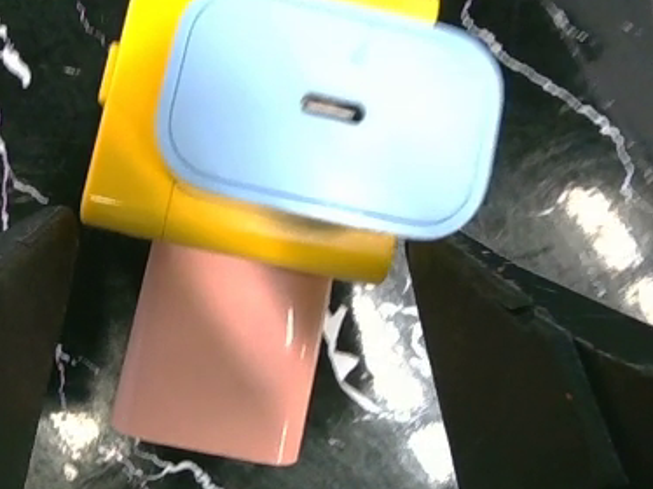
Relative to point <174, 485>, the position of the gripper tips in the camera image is higher.
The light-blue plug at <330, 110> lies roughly 69 mm from the fingertips.
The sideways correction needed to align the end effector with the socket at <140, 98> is 18 mm left.
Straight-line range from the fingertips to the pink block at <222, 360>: 26 mm.
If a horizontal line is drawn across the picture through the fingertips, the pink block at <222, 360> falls below it.
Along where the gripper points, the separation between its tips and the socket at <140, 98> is 5 mm.
